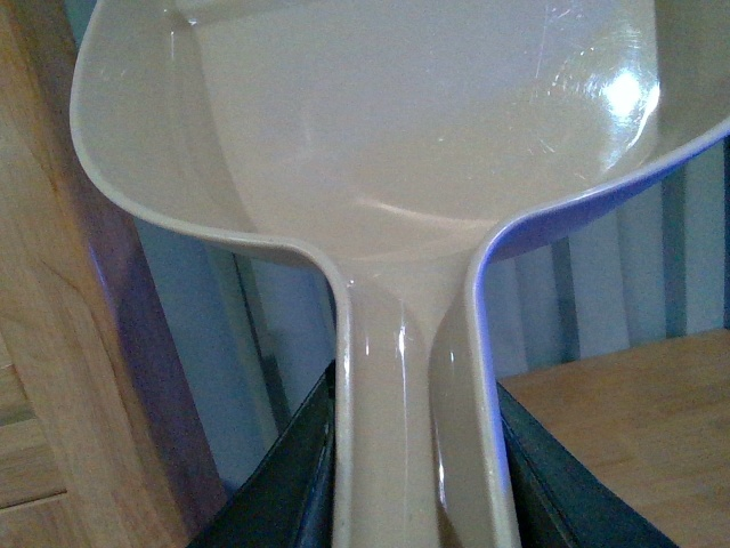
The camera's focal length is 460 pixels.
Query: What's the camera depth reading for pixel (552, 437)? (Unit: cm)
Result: 7.8
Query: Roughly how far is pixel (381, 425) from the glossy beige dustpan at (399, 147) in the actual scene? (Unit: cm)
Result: 12.3
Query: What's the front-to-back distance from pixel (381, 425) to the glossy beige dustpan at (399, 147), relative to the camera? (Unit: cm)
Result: 9.5
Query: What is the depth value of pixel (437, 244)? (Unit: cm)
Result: 15.6
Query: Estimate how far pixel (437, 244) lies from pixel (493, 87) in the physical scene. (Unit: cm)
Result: 6.9
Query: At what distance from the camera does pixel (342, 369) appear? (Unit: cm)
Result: 8.0
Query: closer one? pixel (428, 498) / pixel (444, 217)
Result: pixel (428, 498)
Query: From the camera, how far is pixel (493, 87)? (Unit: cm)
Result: 17.5
